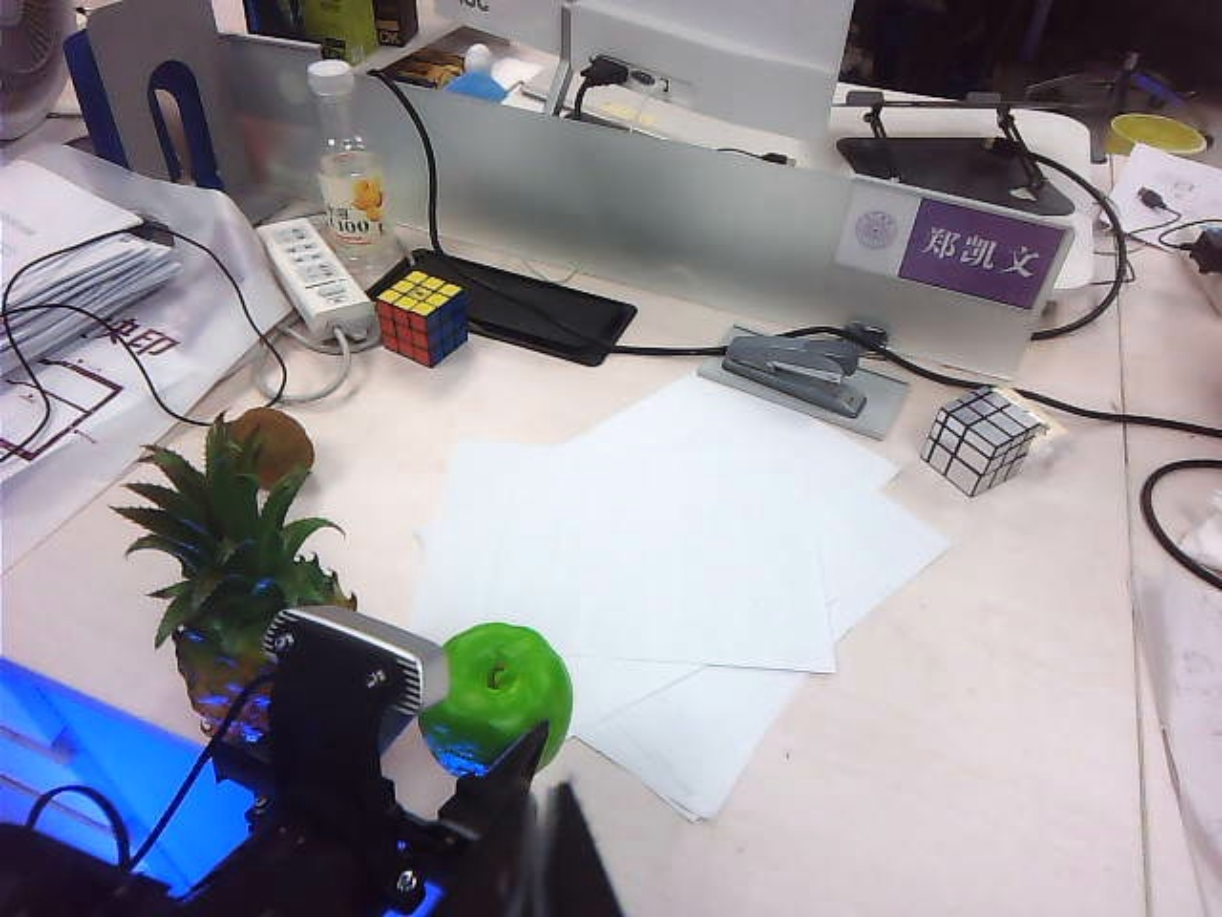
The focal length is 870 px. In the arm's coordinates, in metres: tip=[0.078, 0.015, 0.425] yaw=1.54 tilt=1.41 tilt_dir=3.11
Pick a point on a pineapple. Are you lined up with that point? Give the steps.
Pineapple: pixel (230, 554)
Going straight down, the gripper lands: below the picture
Gap right in the picture: about -0.172 m
Gap up in the picture: about 0.230 m
Picture right, in the arm's axes = (cos(yaw), sin(yaw)) = (cos(1.54), sin(1.54)) = (0.031, 1.000)
Picture up, in the arm's axes = (-sin(yaw), cos(yaw)) = (-1.000, 0.031)
Move = gap right * picture right + gap up * picture up = -0.172 * (0.031, 1.000) + 0.230 * (-1.000, 0.031) = (-0.235, -0.165) m
Goal = tip + move = (0.078, 0.015) + (-0.235, -0.165) = (-0.157, -0.150) m
Length of the move = sqrt((-0.235)^2 + (-0.165)^2) = 0.287 m
Lined up (within 0.02 m)? 0.287 >= 0.02, so no
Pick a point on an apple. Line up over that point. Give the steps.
Apple: pixel (499, 694)
Going straight down, the gripper lands: below the picture
Gap right in the picture: about -0.044 m
Gap up in the picture: about 0.201 m
Picture right, in the arm's axes = (cos(yaw), sin(yaw)) = (cos(1.54), sin(1.54)) = (0.031, 1.000)
Picture up, in the arm's axes = (-sin(yaw), cos(yaw)) = (-1.000, 0.031)
Move = gap right * picture right + gap up * picture up = -0.044 * (0.031, 1.000) + 0.201 * (-1.000, 0.031) = (-0.202, -0.038) m
Goal = tip + move = (0.078, 0.015) + (-0.202, -0.038) = (-0.124, -0.023) m
Length of the move = sqrt((-0.202)^2 + (-0.038)^2) = 0.206 m
Lined up already (within 0.02 m)? 0.206 >= 0.02, so no
